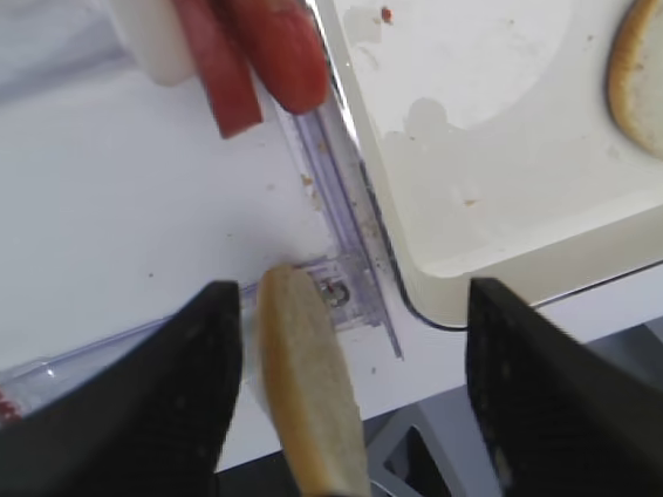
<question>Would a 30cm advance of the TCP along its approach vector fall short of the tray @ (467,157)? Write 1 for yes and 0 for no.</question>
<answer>0</answer>
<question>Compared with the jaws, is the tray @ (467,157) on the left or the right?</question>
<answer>right</answer>
